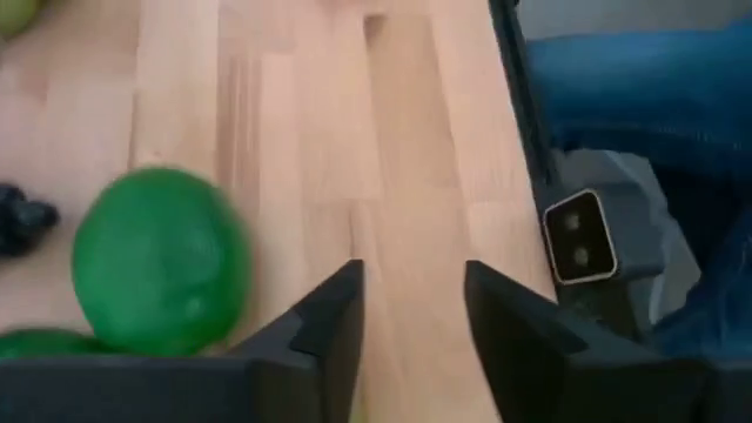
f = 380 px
Is the limes at (159, 259) left or right of the gripper, and by how much? -> 9.1 centimetres left
How far should the end effector advance along its axis to be level with the limes at (159, 259)? -> approx. 2.9 centimetres
